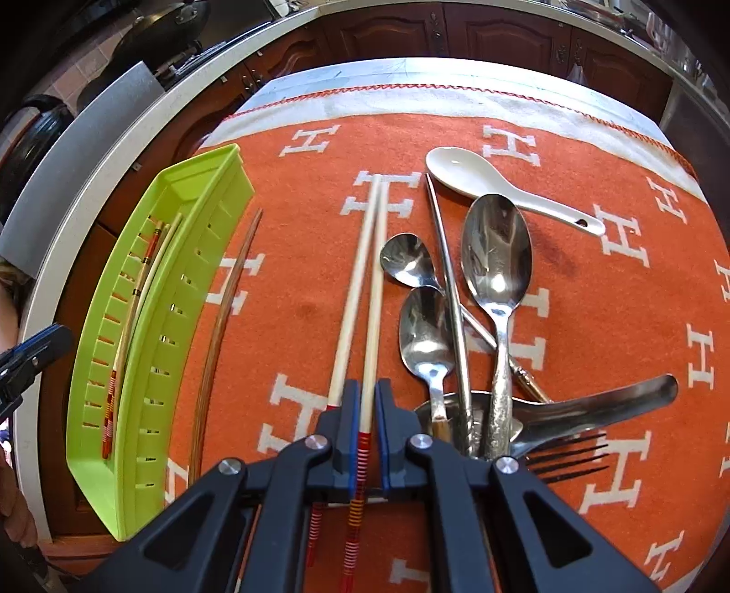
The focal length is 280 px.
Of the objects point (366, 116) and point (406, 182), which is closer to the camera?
point (406, 182)

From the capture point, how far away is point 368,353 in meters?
0.13

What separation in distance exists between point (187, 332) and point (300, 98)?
303 mm

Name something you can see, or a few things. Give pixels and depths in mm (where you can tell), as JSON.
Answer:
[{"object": "lime-green tray", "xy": [173, 292], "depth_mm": 143}, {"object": "steel ladle handle", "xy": [616, 397]}, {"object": "black fork", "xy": [570, 456], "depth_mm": 96}, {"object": "steel chopstick", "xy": [449, 283], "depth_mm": 130}, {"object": "white ceramic spoon", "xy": [461, 171], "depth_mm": 157}]

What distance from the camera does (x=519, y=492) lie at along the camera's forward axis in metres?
0.05

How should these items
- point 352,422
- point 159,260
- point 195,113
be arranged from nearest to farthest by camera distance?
point 352,422 < point 159,260 < point 195,113

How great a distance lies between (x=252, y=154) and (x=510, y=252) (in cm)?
25.4

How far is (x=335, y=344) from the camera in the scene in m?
0.14

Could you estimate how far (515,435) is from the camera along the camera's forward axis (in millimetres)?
103

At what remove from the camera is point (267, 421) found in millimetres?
136

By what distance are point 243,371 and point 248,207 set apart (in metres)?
0.13

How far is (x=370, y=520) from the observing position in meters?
0.11

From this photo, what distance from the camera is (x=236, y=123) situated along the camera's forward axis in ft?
0.92

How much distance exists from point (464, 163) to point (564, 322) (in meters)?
0.12

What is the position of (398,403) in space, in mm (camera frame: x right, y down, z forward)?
(15, 41, 126)

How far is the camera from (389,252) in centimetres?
14.5

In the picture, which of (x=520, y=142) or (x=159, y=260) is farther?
(x=159, y=260)

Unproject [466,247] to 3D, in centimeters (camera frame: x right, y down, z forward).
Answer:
(5.0, -3.4, 13.2)
